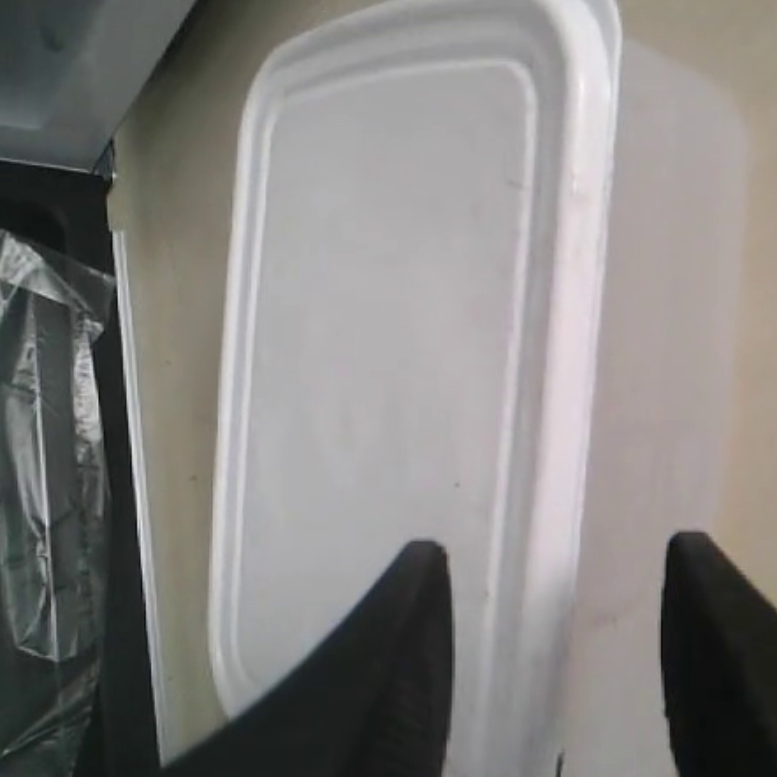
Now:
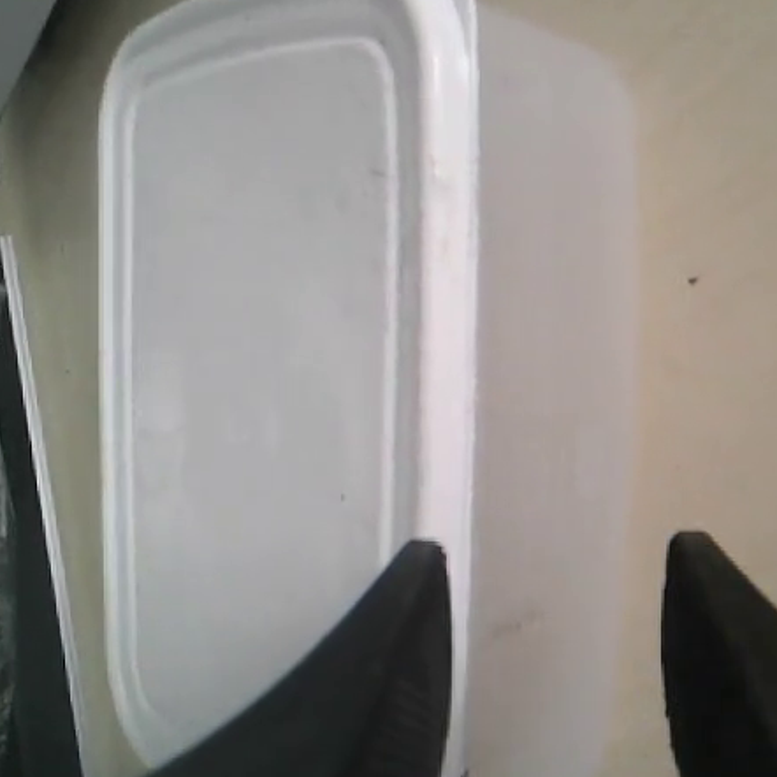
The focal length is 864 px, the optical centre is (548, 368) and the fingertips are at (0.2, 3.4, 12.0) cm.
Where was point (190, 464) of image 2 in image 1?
[304, 448]
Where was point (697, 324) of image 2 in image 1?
out of view
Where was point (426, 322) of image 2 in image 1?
[553, 325]
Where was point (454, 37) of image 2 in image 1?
[599, 62]
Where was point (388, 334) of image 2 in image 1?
[513, 336]
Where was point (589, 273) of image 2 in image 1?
[693, 291]
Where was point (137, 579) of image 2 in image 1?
[243, 552]
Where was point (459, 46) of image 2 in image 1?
[603, 70]
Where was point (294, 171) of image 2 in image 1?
[430, 181]
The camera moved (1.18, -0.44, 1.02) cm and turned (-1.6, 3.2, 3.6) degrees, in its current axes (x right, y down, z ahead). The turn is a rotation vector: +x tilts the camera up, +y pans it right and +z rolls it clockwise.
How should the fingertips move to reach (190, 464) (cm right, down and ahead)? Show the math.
Match in image 1: (304, 448)
Lens distortion: small
Corrected for the turn = (304, 448) rotated by (1.6, -3.2, -3.6) degrees = (257, 442)
Disparity in x = 257 − 190 = 67 px
Pixels from centre = 257 − 548 = -291 px
Depth = (focal length × move right − pixels from centre × move ahead) ÷ disparity = (864 × 1.18 − (-291) × 1.02) ÷ 67 = (1019.52 − (-296.82)) ÷ 67 = 1316.34 ÷ 67 = 19.6 cm
Right of the camera = (x − centre x) × depth ÷ focal length = (190 − 548) × 19.6 ÷ 864 = -8.1 cm
Down from the camera = (y − centre y) × depth ÷ focal length = (464 − 368) × 19.6 ÷ 864 = 2.2 cm
From the fingertips = (right, down, depth) − fingertips = (-8.1, 2.2, 19.6) − (0.2, 3.4, 12.0) = (-8.3, -1.2, 7.6) cm
Is that point where the fingertips would close? no
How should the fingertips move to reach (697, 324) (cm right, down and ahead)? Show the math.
Match in image 1: out of view, so can't triangulate
Estimated depth ≈ 18.0 cm
Right of the camera = (x − centre x) × depth ÷ focal length = (697 − 548) × 18.0 ÷ 864 = 3.1 cm
Down from the camera = (y − centre y) × depth ÷ focal length = (324 − 368) × 18.0 ÷ 864 = -0.9 cm
From the fingertips = (right, down, depth) − fingertips = (3.1, -0.9, 18.0) − (0.2, 3.4, 12.0) = (2.9, -4.3, 6.0) cm
Is that point where the fingertips would close? no
